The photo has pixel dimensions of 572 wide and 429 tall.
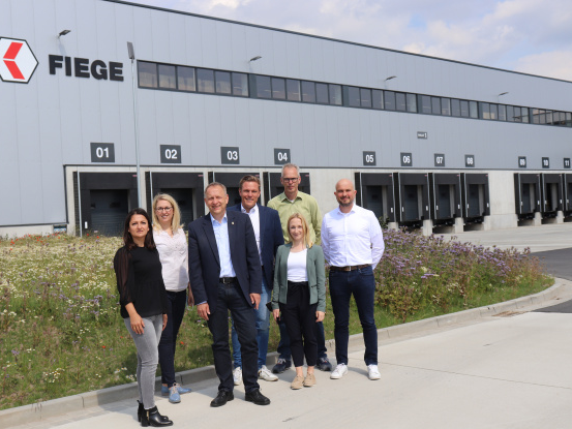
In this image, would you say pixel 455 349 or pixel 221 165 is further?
pixel 221 165

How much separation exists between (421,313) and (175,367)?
181 inches

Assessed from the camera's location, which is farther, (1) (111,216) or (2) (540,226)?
(2) (540,226)

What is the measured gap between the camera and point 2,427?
17.6 feet

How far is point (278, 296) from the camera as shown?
632 centimetres

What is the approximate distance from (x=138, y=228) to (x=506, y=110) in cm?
4333

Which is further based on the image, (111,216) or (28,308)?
(111,216)

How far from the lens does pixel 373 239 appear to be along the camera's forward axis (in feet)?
22.0

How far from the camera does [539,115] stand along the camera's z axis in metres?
47.0

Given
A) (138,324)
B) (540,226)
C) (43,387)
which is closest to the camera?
(138,324)

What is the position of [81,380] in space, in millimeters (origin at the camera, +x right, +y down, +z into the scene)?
(-2200, 1789, 6391)

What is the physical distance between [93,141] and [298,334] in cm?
2075

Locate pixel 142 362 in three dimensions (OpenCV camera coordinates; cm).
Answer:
(-127, 130, 526)

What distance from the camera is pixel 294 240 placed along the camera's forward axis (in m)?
6.38

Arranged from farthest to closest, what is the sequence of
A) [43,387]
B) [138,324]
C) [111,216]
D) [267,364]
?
1. [111,216]
2. [267,364]
3. [43,387]
4. [138,324]

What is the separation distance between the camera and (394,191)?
3640cm

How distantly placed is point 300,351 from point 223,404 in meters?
0.97

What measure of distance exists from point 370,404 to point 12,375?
3.76 meters

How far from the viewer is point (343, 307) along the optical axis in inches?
262

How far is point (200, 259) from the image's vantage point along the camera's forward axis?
5811 mm

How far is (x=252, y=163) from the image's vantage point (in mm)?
29971

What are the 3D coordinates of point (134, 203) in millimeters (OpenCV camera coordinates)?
(-6592, -497, 26020)

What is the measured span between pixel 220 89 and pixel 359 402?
25.0 m
